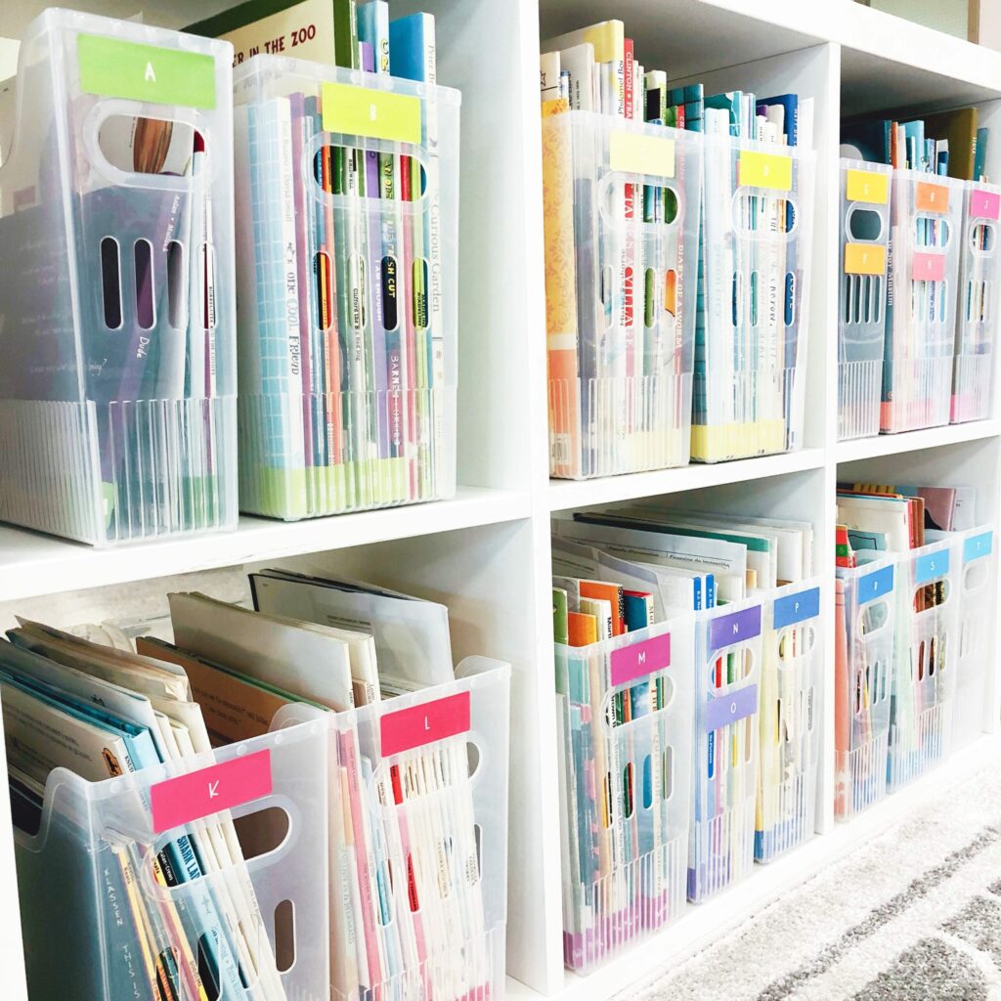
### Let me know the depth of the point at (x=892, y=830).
1.496 meters or so.

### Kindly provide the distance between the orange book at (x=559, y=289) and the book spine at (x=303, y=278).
Somewhere around 0.231 meters.

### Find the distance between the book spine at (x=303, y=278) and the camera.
Close to 1.036 meters.

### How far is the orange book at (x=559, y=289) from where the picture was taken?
I'd say 1.193 meters.

